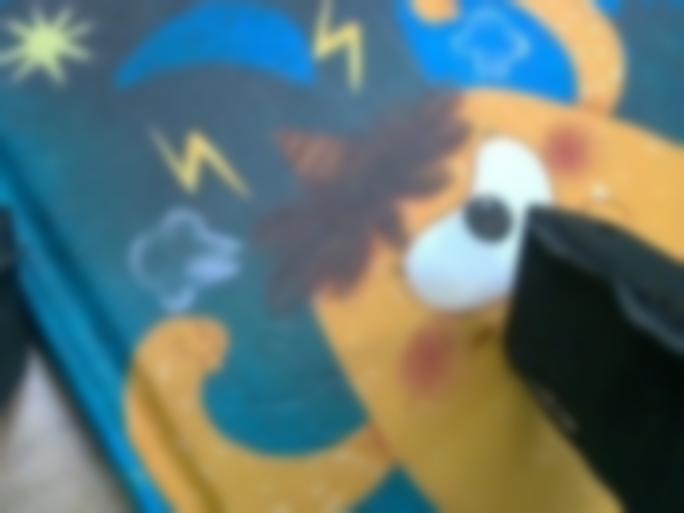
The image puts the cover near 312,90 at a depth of 11 cm.
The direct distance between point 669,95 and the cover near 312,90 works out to 7 cm.
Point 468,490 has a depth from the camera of 9 cm.
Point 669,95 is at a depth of 13 cm.
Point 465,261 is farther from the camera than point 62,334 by 2 cm.
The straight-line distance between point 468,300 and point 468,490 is 3 cm.
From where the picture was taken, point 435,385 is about 10 cm away.
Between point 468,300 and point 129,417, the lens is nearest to point 129,417.
